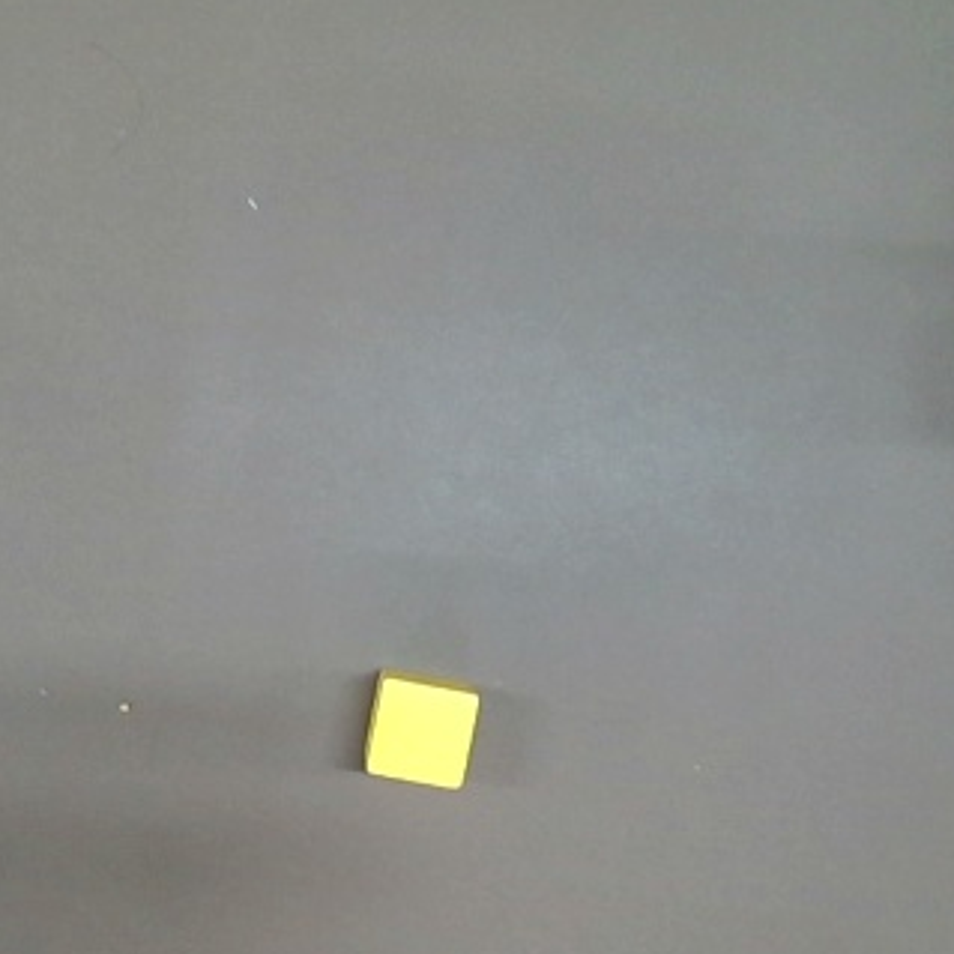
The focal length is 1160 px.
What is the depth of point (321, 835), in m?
0.64
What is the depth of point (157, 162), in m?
0.60
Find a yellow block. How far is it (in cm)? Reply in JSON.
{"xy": [423, 716], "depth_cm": 58.0}
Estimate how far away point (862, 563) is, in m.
0.62
